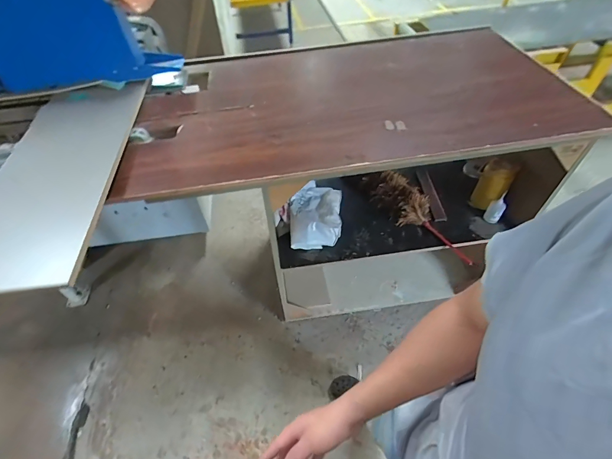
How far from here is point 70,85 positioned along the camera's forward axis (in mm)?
1095

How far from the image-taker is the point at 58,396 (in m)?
1.297

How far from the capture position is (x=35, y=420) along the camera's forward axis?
122.0cm

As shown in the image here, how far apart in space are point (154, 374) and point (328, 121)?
4.036ft

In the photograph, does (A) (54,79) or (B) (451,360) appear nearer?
(B) (451,360)

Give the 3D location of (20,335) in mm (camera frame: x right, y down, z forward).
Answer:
(-1308, 484, 1435)

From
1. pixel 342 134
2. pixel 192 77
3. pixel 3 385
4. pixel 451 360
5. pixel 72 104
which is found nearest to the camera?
pixel 451 360

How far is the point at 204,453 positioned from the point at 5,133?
4.478 ft

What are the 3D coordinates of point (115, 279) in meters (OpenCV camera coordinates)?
(-0.973, 0.253, 1.625)

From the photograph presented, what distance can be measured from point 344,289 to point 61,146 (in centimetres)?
121.2

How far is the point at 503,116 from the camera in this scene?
3.060ft

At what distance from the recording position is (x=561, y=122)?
0.887m

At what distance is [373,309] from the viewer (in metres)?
1.525

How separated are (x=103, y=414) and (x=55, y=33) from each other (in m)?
1.378

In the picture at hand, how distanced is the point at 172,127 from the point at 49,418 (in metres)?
1.250

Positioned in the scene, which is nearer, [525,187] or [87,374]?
[525,187]

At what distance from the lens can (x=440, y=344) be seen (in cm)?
43.0

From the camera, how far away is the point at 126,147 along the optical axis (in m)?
0.912

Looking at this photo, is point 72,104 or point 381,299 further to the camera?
point 381,299

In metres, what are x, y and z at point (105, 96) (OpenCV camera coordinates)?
(-0.706, -0.467, 1.116)

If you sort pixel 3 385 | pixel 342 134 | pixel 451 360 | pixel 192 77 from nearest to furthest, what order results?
pixel 451 360, pixel 342 134, pixel 192 77, pixel 3 385

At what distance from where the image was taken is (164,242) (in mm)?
1644

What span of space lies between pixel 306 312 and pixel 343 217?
1.611 ft
